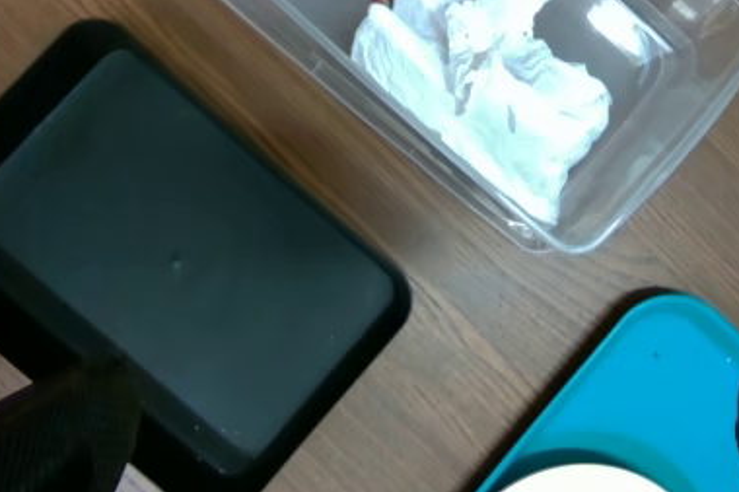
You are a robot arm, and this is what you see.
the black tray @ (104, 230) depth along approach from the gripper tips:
11 in
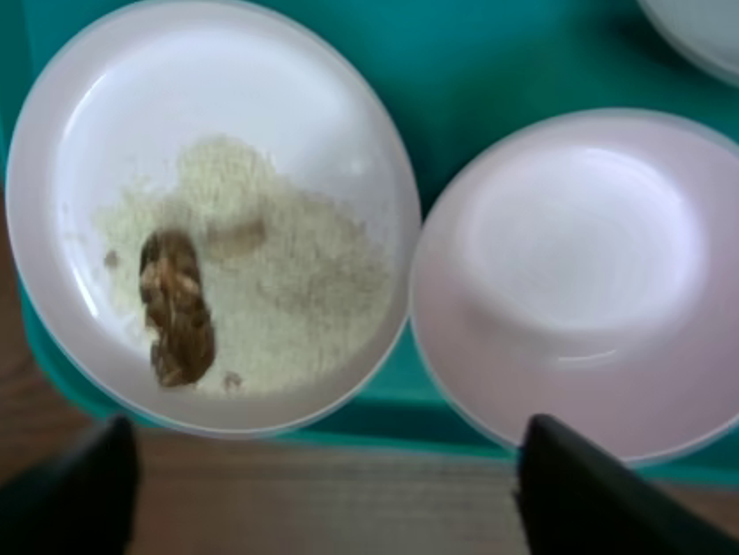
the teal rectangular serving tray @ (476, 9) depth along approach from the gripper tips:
6 in
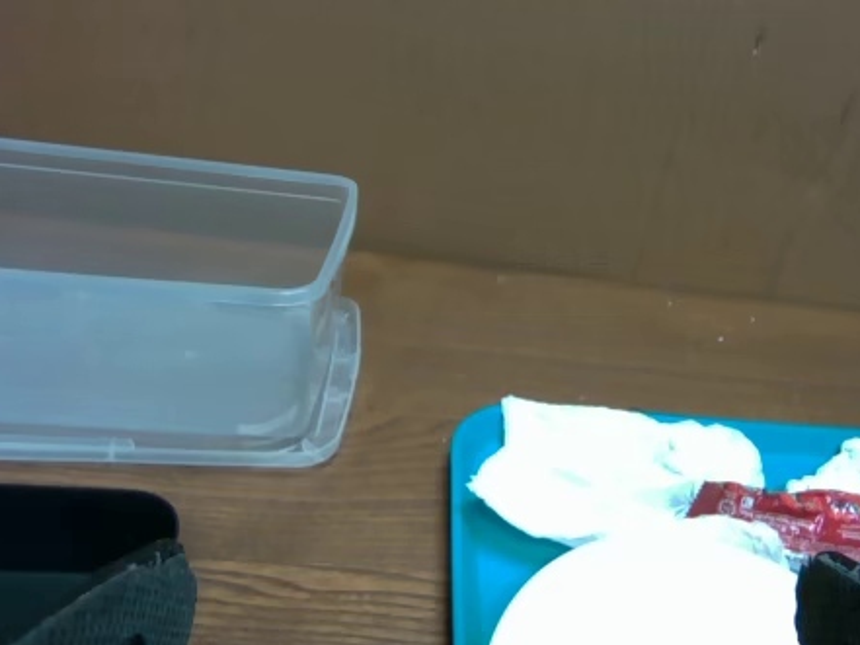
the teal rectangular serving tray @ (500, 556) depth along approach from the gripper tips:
6 in
